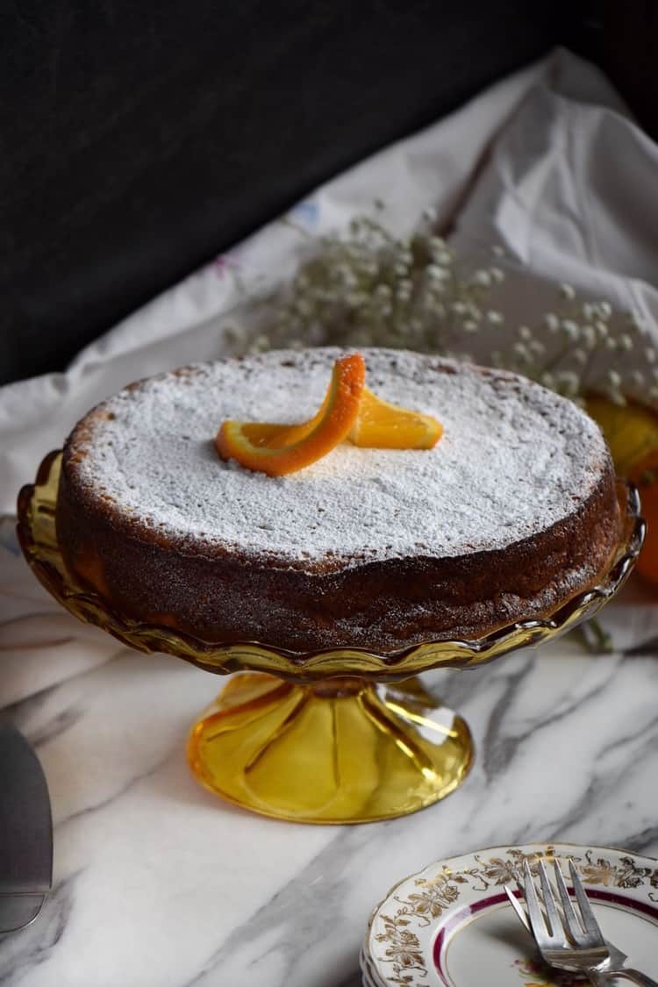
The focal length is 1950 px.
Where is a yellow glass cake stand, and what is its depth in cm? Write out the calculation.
Pixel: (318, 694)
Edges: (38, 575), (467, 728)
Size in pixels = sqrt((467 - 38)**2 + (728 - 575)**2) = 455 px
Physical size ~ 20.1 cm
Depth = focal length * physical size / size in pixels = 1950 * 20.1 / 455 = 86.1 cm
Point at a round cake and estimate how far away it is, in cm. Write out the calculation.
Pixel: (340, 506)
Edges: (60, 506), (617, 506)
Size in pixels = 617 - 60 = 557 px
Physical size ~ 22.7 cm
Depth = focal length * physical size / size in pixels = 1950 * 22.7 / 557 = 79.5 cm
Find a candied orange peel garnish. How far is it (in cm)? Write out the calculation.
Pixel: (327, 426)
Edges: (217, 450), (434, 418)
Size in pixels = sqrt((434 - 217)**2 + (450 - 418)**2) = 219 px
Physical size ~ 9.2 cm
Depth = focal length * physical size / size in pixels = 1950 * 9.2 / 219 = 81.9 cm
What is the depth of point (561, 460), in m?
0.838
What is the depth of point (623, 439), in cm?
103.6
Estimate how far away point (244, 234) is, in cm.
109.1
